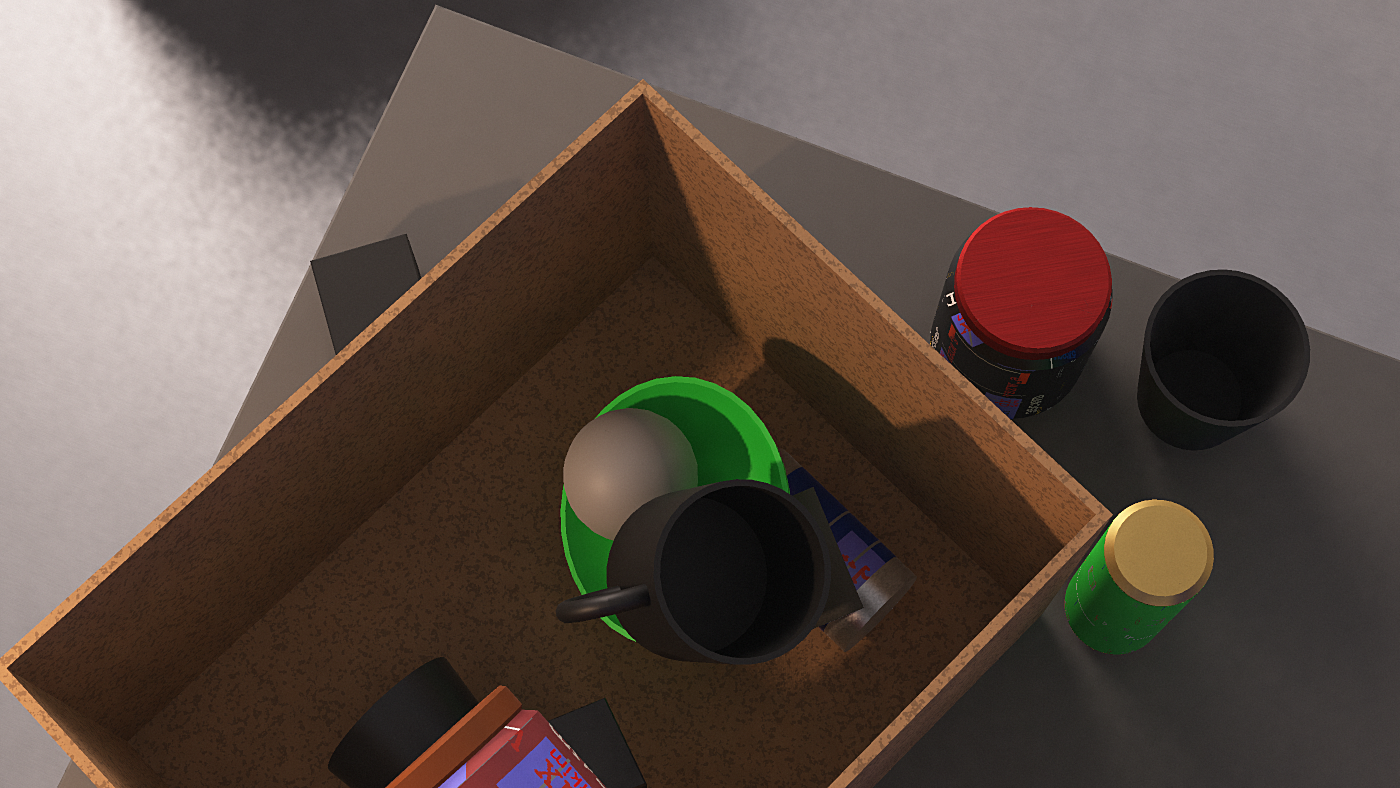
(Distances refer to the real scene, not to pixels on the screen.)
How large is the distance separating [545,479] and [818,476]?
0.150 meters

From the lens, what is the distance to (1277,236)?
89.10 inches

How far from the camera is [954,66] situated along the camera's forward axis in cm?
231.9

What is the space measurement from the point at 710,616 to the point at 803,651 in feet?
0.416

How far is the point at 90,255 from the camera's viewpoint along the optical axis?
2.259 meters

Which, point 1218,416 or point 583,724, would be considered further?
point 1218,416

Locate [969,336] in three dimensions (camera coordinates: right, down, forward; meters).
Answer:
(0.139, -0.030, 1.160)

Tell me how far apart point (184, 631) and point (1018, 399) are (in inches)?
17.77

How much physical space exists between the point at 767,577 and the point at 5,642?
126.1 centimetres

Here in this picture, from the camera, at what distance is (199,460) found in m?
2.196

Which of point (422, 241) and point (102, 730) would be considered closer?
point (102, 730)

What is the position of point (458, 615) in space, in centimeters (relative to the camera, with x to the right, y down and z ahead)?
(-13.0, 11.9, 121.1)

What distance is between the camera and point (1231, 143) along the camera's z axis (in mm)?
2293

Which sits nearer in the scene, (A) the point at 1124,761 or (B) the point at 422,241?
(A) the point at 1124,761

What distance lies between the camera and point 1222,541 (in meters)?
1.226

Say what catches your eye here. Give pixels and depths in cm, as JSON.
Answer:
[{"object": "cup", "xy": [1219, 358], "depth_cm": 125.1}, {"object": "mug", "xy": [714, 575], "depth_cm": 109.5}]

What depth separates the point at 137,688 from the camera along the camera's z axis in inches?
44.87

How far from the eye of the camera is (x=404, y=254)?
1.217m
